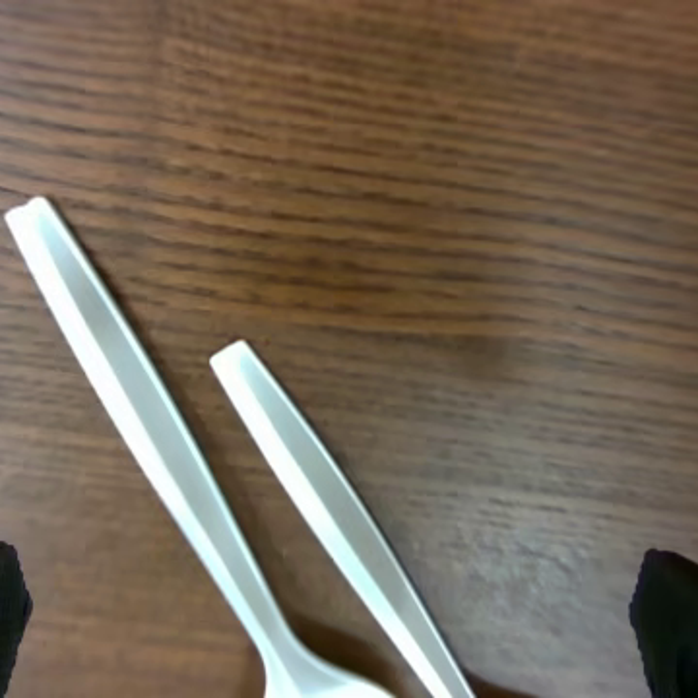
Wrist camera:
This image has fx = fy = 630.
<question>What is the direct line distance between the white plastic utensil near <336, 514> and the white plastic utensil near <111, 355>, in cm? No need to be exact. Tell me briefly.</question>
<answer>About 5 cm apart.</answer>
